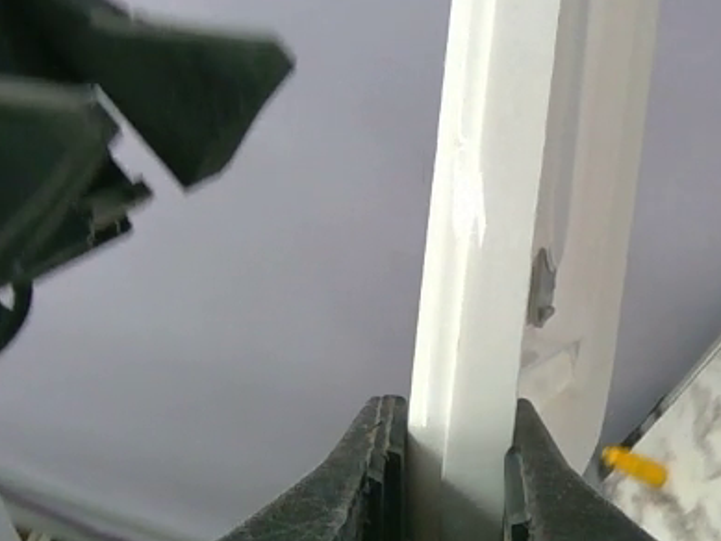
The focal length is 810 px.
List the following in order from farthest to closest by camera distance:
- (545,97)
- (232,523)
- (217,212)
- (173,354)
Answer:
1. (232,523)
2. (173,354)
3. (217,212)
4. (545,97)

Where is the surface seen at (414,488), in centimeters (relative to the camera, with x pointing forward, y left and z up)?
(11.7, -0.8, -3.2)

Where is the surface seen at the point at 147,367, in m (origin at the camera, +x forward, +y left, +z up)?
(0.749, 0.185, -0.087)

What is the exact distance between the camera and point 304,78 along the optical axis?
0.62 metres

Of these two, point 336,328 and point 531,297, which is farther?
point 336,328

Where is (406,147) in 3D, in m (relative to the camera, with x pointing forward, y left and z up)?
(0.639, -0.039, 0.096)

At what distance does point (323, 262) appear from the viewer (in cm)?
69.0

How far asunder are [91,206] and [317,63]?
1.165 feet

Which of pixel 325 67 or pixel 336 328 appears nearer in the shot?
pixel 325 67

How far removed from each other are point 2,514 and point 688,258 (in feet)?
1.76

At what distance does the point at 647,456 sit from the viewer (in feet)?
2.23

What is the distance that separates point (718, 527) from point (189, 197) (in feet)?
1.59

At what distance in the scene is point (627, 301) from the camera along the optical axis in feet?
2.26

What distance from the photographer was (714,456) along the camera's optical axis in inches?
23.57

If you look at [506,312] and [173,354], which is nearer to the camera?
[506,312]

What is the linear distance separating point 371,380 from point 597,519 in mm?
663

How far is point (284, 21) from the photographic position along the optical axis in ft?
1.98

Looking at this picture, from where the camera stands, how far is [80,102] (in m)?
0.21

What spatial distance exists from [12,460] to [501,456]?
2.581 feet

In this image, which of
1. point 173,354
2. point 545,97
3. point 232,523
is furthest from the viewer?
point 232,523

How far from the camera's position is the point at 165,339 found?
733 millimetres

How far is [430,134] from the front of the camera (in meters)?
0.63

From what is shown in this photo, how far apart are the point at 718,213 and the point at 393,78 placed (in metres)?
0.29
